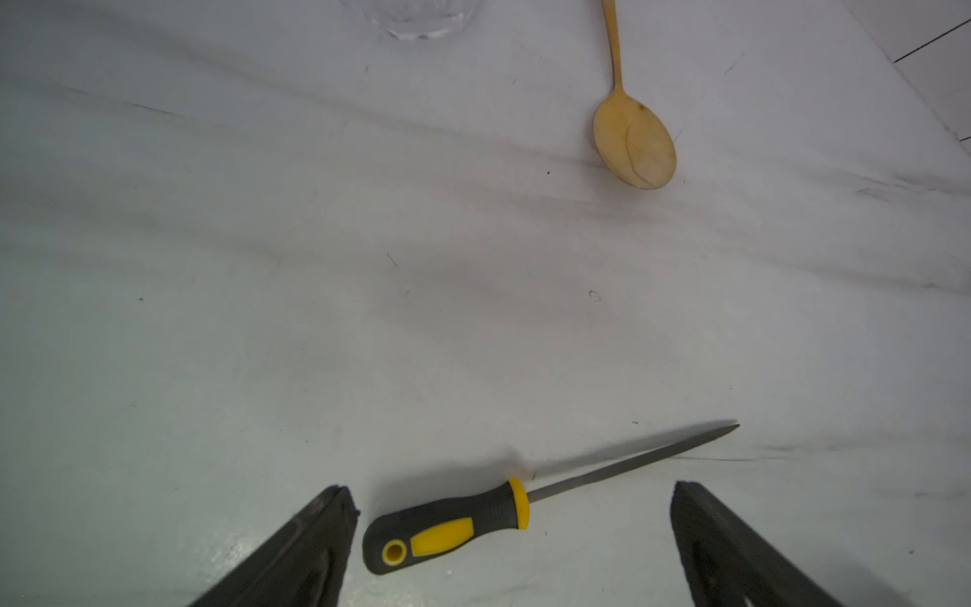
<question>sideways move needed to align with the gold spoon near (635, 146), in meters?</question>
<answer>Right 0.060 meters.</answer>
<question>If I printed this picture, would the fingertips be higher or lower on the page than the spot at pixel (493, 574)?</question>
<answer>Higher.</answer>
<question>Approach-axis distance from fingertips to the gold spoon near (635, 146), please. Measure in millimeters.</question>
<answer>101 millimeters.</answer>
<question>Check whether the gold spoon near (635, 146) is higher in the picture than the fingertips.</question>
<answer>Yes.</answer>
